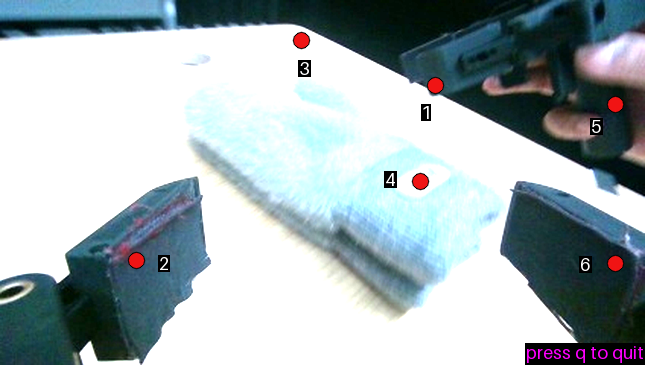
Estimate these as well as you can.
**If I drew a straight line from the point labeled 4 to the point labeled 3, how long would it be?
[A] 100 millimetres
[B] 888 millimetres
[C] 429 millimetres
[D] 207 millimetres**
C

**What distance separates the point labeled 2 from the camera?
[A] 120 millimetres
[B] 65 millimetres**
B

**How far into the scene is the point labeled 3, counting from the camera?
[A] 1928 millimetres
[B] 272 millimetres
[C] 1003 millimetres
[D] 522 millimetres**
D

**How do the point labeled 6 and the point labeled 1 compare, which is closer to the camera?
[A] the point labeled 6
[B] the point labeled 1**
A

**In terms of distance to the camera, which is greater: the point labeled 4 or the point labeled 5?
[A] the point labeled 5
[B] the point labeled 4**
A

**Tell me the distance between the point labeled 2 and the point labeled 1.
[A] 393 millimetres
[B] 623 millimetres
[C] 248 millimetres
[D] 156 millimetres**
D

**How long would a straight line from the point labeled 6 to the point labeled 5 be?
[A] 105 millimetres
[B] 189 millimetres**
B

